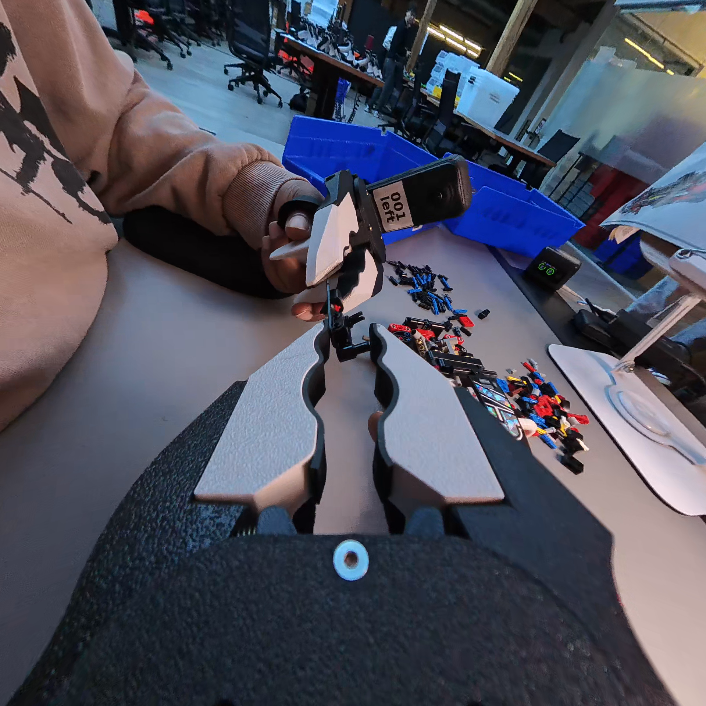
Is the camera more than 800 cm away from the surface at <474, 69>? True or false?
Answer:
False
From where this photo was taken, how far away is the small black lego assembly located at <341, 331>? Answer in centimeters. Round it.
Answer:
Roughly 14 cm.
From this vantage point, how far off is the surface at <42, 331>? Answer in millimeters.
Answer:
It's about 176 mm away.
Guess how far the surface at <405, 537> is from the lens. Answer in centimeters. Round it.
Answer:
The depth is 5 cm.
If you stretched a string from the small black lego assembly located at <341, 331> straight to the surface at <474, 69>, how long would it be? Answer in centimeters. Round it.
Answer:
Estimated: 487 cm.
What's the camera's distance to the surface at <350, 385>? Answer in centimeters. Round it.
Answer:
Depth: 26 cm.
